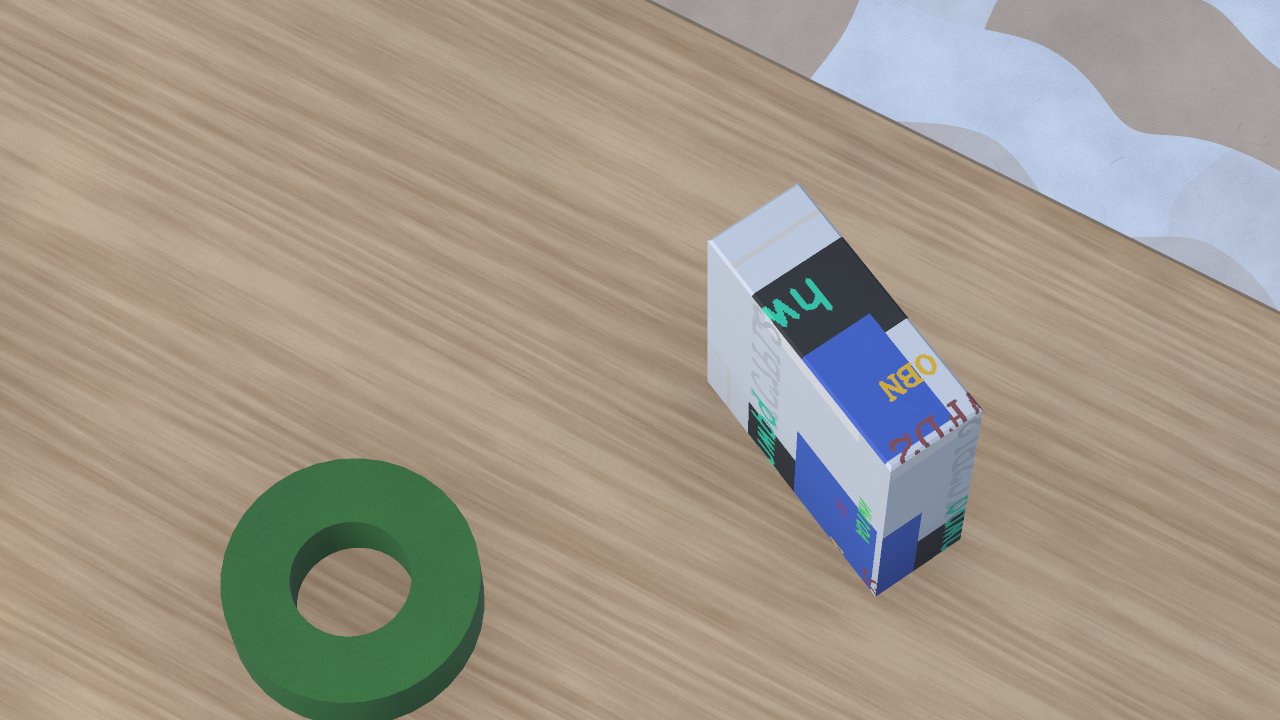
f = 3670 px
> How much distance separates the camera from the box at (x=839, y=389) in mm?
~902 mm
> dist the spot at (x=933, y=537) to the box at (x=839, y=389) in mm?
~78 mm
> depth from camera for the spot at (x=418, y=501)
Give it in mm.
~968 mm
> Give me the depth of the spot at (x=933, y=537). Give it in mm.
~963 mm
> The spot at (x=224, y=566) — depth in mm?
~962 mm
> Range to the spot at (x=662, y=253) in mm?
~1018 mm
